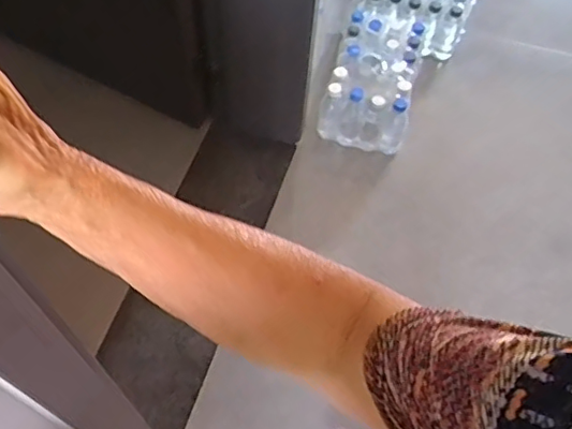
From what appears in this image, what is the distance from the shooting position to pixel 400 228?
148.0cm

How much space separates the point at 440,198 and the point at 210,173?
1.779ft

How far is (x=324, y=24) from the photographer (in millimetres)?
1697

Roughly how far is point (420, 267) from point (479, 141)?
0.42m

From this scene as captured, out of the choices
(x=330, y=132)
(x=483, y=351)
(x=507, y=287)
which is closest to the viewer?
(x=483, y=351)

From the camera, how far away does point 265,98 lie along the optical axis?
1484 mm

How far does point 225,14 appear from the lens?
1280 millimetres

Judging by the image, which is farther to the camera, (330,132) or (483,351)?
(330,132)

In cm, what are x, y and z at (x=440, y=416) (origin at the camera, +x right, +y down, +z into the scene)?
(6.6, 8.7, 28.8)

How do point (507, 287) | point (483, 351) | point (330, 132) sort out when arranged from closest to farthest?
point (483, 351) → point (507, 287) → point (330, 132)

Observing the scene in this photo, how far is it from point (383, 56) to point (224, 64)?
1.303 ft

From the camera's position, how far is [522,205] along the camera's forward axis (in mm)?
1528

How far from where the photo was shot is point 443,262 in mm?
1435

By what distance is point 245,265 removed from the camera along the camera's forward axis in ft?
1.03

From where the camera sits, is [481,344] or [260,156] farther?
[260,156]

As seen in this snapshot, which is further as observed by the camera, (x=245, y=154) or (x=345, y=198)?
(x=345, y=198)

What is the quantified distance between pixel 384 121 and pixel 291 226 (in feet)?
1.28

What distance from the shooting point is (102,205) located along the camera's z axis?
0.890 feet

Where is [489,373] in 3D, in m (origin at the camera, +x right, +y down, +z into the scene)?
(0.084, 0.066, 0.280)

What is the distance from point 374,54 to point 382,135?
0.20 meters

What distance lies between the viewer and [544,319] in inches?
56.52

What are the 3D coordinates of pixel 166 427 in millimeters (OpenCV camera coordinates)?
(-240, 417, 1215)

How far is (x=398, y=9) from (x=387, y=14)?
31 millimetres
